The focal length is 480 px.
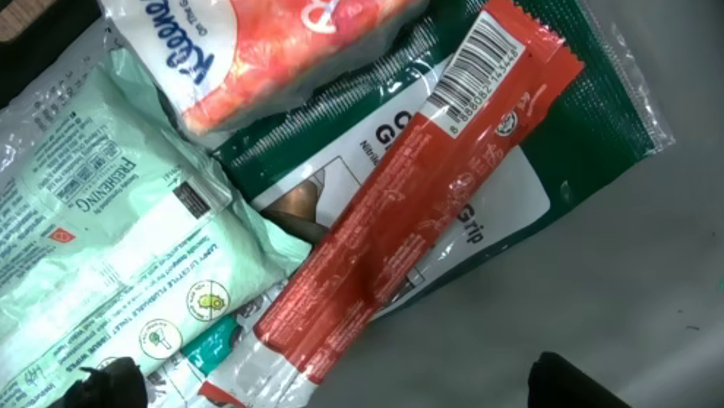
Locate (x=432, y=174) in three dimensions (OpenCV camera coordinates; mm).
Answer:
(20, -8, 136)

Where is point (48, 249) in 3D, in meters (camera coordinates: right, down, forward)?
(-0.092, 0.013, 0.136)

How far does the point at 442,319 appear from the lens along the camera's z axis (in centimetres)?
17.6

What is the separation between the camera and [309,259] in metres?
0.145

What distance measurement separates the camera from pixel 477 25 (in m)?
0.129

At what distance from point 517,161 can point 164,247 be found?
0.362ft

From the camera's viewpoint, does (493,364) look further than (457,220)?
Yes

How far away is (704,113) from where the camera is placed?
15.0 cm

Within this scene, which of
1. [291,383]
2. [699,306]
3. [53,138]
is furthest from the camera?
[699,306]

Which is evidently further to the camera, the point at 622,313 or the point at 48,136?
the point at 622,313

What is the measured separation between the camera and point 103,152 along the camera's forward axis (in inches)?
5.10

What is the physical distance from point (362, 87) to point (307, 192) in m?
0.036

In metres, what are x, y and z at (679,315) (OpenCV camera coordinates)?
(0.115, 0.040, 0.172)

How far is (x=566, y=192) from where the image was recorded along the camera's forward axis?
0.514ft

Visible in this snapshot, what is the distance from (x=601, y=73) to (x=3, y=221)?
18.4 centimetres

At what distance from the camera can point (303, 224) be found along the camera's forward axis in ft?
0.496

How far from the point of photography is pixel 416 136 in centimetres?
13.3

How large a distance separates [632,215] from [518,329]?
0.056 m

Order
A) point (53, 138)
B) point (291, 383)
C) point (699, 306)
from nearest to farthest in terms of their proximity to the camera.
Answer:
point (53, 138)
point (291, 383)
point (699, 306)

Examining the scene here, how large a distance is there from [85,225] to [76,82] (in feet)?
0.141

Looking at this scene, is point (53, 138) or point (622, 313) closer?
point (53, 138)

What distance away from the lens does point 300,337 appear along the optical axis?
0.481ft

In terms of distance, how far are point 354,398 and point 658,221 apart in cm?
12.8
